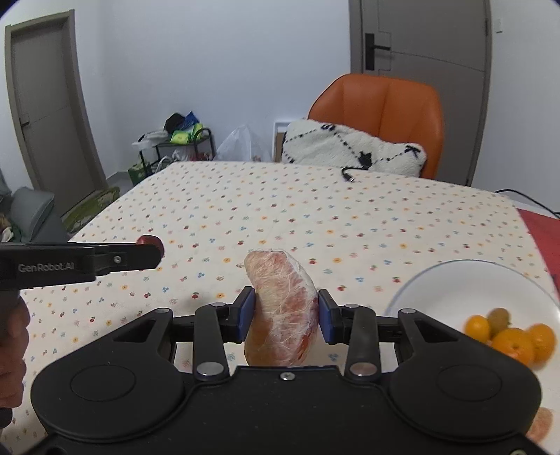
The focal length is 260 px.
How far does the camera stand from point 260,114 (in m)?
1.671

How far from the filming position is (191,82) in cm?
163.4

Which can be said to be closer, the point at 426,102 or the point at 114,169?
the point at 426,102

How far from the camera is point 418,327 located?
3.11 inches

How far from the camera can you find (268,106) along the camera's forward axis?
63.81 inches

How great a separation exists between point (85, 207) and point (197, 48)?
1.810 m

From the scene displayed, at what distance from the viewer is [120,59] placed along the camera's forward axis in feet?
5.224

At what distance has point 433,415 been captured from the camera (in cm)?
3.6

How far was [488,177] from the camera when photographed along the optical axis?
1195 millimetres

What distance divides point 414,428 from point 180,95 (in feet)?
7.167

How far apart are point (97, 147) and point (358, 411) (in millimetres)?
3164

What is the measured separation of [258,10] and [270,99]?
654mm

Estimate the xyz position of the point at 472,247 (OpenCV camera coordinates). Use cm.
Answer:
(23.4, 2.1, 27.1)

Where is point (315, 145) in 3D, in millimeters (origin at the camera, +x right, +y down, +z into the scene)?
(89, -269, 791)

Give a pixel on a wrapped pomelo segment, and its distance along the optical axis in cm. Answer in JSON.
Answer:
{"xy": [282, 312], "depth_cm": 12.1}

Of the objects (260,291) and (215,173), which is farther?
(215,173)

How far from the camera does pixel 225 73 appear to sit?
1.540 meters

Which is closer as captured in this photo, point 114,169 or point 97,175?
point 97,175
